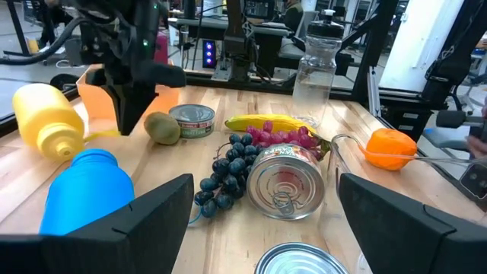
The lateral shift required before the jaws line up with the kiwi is 0.144 m to the left.
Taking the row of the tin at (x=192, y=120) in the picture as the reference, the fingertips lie below it.
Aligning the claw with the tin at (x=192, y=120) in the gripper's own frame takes 0.104 m to the left and 0.059 m down.
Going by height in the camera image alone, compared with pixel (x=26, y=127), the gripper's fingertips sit lower.
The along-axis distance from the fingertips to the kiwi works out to 0.276 m.
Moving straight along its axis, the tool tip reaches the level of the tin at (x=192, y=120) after 0.315 m.
